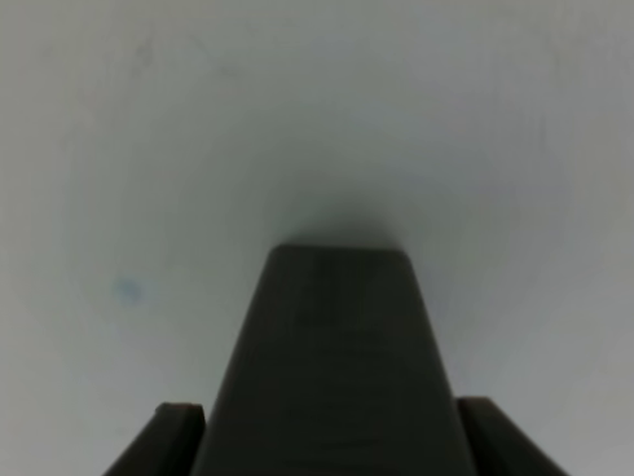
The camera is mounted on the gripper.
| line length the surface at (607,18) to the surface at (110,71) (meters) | 0.104 |
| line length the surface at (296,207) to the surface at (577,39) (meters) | 0.069 |
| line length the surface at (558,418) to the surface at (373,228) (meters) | 0.064 |
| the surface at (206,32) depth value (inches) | 6.5 |
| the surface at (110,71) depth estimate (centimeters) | 16.8 |
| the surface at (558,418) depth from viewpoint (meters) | 0.190 |
